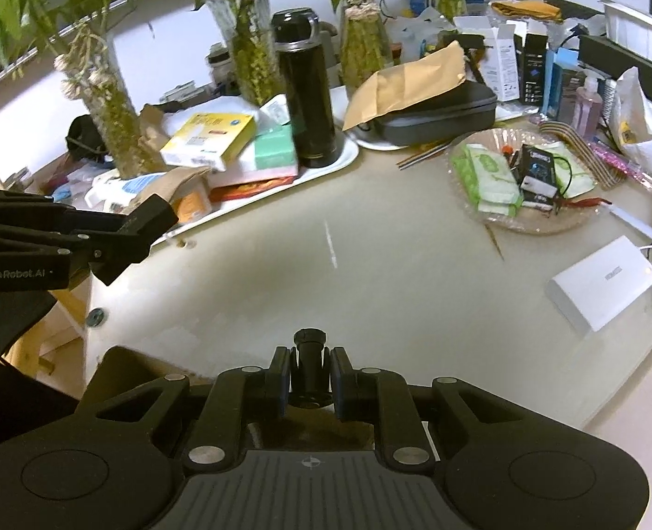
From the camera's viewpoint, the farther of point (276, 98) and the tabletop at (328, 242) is point (276, 98).
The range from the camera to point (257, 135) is 0.493 metres.
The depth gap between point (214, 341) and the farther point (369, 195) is 0.119 metres.
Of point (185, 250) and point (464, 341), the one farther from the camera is point (185, 250).
